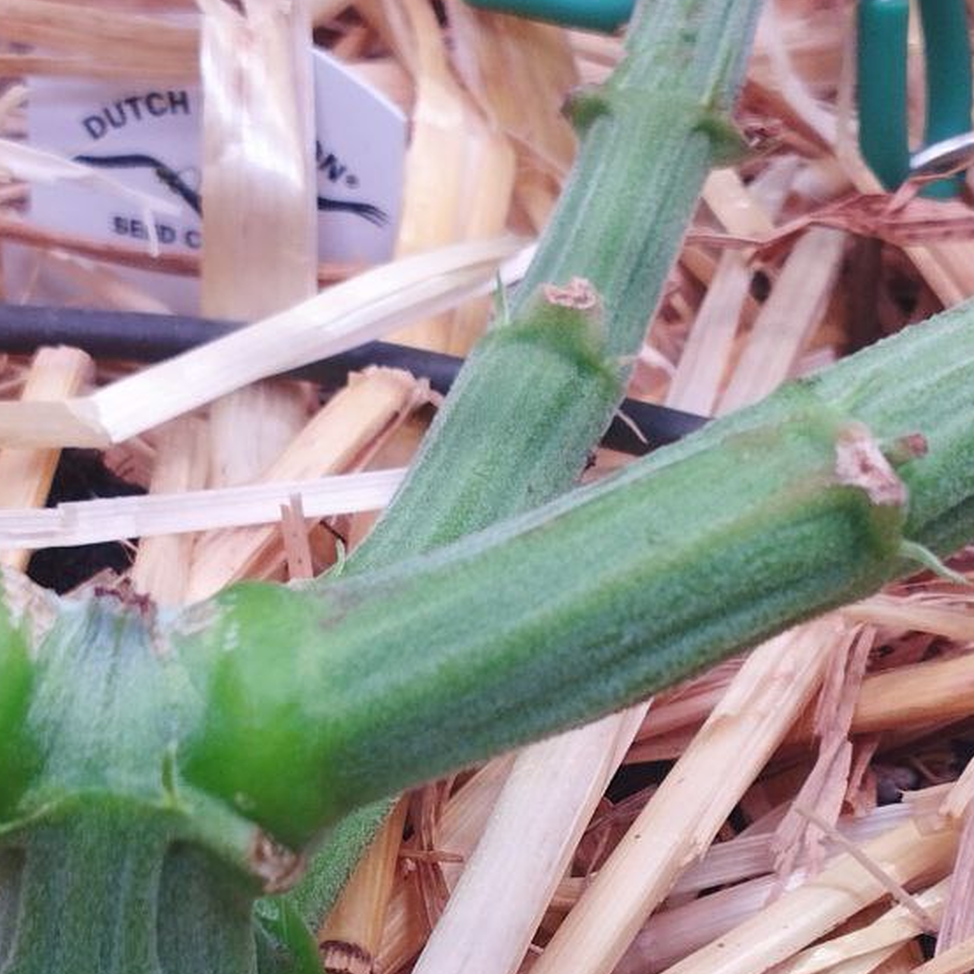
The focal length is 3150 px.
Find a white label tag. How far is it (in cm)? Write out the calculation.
Pixel: (173, 169)
Edge pixels: (34, 143), (403, 174)
Span in pixels = √((403 - 34)² + (174 - 143)²) = 370 px
True span ≈ 3.9 cm
Depth = focal length × true span / span in pixels = 3150 × 3.9 / 370 = 33.2 cm
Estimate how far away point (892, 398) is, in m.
0.198
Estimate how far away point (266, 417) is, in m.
0.309
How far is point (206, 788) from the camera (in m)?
0.195
